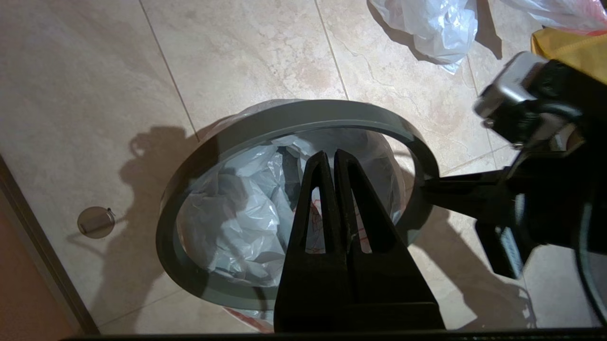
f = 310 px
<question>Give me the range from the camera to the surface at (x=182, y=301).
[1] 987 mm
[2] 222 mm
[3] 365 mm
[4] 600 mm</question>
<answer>4</answer>
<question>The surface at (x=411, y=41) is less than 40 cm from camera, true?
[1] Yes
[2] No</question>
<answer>2</answer>
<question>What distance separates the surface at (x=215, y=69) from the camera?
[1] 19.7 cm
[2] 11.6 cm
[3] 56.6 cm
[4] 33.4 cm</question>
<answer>3</answer>
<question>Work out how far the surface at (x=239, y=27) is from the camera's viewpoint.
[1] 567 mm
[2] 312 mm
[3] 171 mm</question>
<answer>1</answer>
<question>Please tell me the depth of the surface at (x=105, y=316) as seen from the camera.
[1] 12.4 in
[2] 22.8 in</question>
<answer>2</answer>
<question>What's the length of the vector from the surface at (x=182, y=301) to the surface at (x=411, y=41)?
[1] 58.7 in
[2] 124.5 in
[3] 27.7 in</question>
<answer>3</answer>
